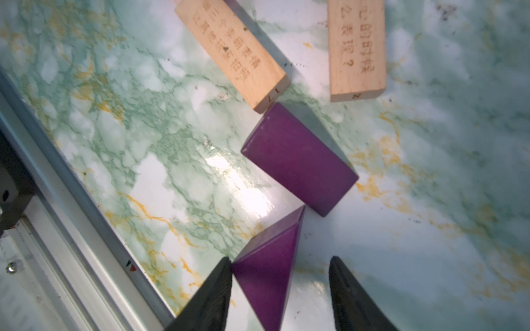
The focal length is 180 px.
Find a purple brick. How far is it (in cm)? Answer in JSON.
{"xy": [264, 263], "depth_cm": 8.6}
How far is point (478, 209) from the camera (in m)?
0.091
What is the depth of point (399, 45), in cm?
9.6
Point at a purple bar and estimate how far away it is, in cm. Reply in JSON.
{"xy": [282, 147], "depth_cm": 9.3}
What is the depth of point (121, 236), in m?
0.140
